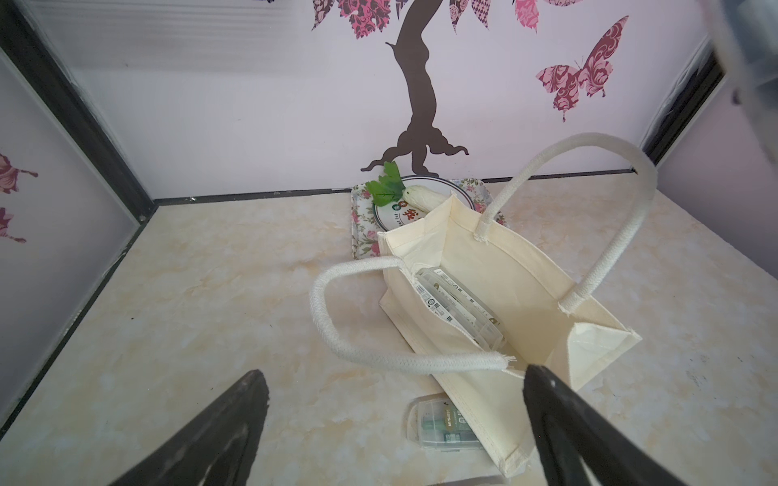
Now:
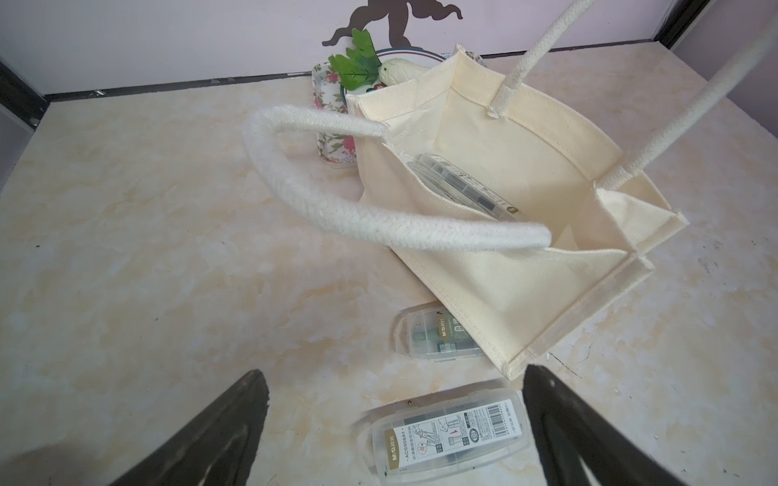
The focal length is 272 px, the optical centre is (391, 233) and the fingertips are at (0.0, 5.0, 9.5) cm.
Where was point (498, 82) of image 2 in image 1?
[477, 218]
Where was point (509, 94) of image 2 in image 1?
[485, 226]
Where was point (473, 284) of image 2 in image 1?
[472, 381]
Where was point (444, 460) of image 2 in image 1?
out of view
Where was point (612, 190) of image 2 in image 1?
[572, 310]
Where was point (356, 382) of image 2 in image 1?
[371, 465]
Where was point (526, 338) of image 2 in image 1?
[517, 438]
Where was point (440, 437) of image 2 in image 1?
out of view
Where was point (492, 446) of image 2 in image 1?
out of view
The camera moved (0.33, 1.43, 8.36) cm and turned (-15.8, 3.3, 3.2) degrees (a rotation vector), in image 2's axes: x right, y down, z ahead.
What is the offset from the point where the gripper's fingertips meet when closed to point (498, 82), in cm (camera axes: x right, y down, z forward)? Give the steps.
Match in image 1: (477, 218)
Lens distortion: small, but non-square pixels can throw off triangulation
Depth by eye ≈ 22.7 cm
Right of the camera ≈ 8.9 cm
Down from the camera ≈ -11.8 cm
Offset = (right, down, depth) - fingertips = (8.9, -11.8, 22.7) - (0.0, 5.0, 9.5) = (8.9, -16.8, 13.2) cm
Between the fingers? no
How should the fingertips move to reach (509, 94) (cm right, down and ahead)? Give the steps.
Match in image 1: (485, 226)
Lens distortion: small, but non-square pixels can throw off triangulation
Depth by eye ≈ 22.6 cm
Right of the camera ≈ 9.8 cm
Down from the camera ≈ -10.9 cm
Offset = (right, down, depth) - fingertips = (9.8, -10.9, 22.6) - (0.0, 5.0, 9.5) = (9.8, -15.9, 13.1) cm
Between the fingers? no
